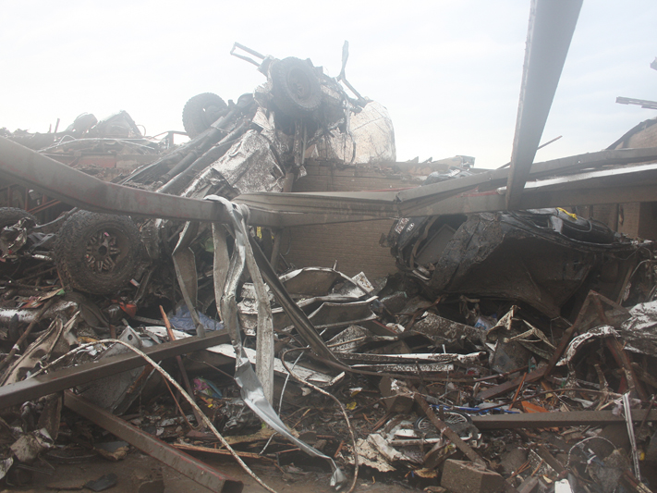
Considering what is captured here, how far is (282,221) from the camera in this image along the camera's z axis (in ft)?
8.58

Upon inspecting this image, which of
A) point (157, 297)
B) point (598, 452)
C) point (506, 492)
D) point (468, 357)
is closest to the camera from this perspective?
point (506, 492)

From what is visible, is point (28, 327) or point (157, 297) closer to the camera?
point (28, 327)

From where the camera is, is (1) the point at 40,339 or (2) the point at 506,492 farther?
(1) the point at 40,339

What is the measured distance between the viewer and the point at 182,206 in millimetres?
1851

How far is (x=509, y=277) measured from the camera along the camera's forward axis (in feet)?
15.8

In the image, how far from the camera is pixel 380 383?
11.9ft

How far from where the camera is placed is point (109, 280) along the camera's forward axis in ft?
16.1

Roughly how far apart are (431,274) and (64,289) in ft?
16.4

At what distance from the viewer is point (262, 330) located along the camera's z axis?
1.94m

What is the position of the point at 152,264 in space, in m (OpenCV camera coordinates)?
(-2.68, 0.28, 5.61)

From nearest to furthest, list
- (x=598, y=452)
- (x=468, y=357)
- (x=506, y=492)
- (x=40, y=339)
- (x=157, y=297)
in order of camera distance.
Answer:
(x=506, y=492)
(x=598, y=452)
(x=40, y=339)
(x=468, y=357)
(x=157, y=297)

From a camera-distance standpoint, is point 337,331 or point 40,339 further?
point 337,331

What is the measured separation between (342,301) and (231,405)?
74.8 inches

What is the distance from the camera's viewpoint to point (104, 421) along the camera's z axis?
2.55m

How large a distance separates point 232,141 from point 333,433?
606cm

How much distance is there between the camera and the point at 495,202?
255 cm

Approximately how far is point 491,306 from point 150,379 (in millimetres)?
4427

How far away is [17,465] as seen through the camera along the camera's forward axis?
232 centimetres

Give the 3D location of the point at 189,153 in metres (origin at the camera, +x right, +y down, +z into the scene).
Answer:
(-2.64, -1.79, 7.03)

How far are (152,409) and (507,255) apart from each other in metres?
4.38

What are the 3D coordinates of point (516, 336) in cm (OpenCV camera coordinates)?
(230, 110, 436)

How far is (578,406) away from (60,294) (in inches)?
234
